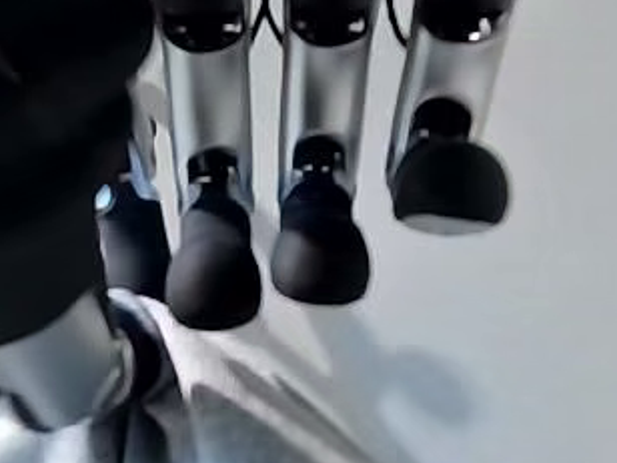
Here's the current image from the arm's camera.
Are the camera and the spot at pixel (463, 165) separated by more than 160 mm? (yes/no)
no
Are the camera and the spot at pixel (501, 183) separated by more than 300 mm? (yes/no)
no
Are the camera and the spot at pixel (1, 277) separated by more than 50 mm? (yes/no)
yes
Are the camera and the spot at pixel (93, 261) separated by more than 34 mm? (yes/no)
yes
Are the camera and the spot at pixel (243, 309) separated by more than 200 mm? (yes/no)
no
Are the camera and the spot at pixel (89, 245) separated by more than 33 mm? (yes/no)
yes
